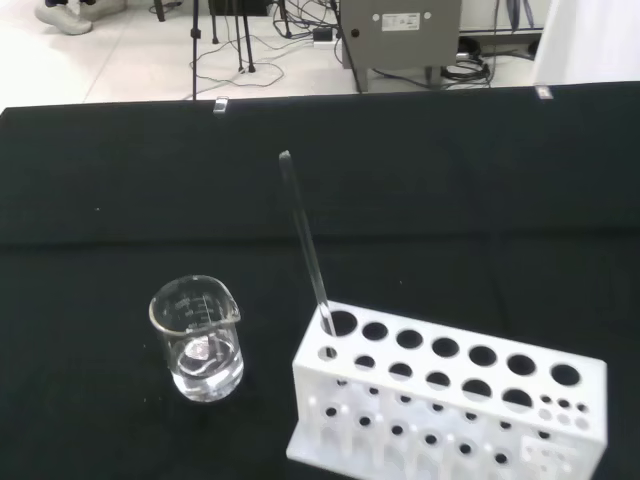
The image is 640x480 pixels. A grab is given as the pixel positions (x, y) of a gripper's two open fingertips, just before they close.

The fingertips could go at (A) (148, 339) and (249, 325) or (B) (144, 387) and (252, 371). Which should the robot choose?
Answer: A

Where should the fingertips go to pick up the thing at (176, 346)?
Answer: [[144, 340], [247, 311]]

